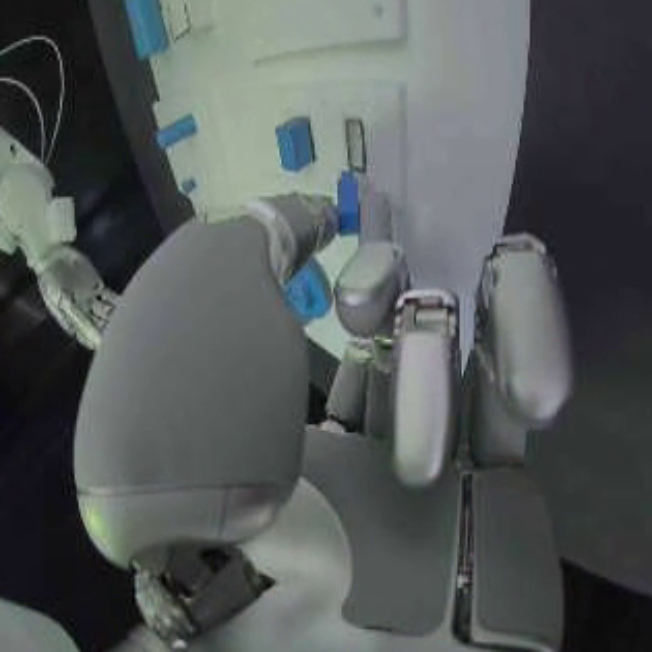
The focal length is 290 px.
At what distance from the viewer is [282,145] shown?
13.8 cm

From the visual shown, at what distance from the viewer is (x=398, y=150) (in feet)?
0.383

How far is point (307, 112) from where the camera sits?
13.7cm

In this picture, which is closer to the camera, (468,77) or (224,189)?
(468,77)

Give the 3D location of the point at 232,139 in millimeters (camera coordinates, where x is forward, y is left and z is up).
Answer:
(198, 76, 120)

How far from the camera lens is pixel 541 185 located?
0.086m

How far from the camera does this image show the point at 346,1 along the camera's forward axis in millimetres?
85

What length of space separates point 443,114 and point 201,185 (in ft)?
0.870

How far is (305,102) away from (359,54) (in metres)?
0.041

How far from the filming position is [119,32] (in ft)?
0.833

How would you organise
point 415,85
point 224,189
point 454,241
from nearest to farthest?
point 415,85
point 454,241
point 224,189

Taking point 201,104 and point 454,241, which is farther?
point 201,104

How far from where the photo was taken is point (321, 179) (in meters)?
0.158

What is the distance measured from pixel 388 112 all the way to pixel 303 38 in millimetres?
55

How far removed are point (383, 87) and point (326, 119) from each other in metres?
0.038

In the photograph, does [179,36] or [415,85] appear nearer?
[415,85]

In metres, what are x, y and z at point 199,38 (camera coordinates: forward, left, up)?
(0.160, 0.102, 0.182)

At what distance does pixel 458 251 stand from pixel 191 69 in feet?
0.815

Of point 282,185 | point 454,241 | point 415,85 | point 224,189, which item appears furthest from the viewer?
point 224,189

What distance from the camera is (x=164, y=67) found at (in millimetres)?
214

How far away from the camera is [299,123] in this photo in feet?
0.438

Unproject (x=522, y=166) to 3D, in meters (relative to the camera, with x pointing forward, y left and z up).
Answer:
(0.088, -0.080, 0.047)

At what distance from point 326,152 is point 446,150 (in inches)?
2.67
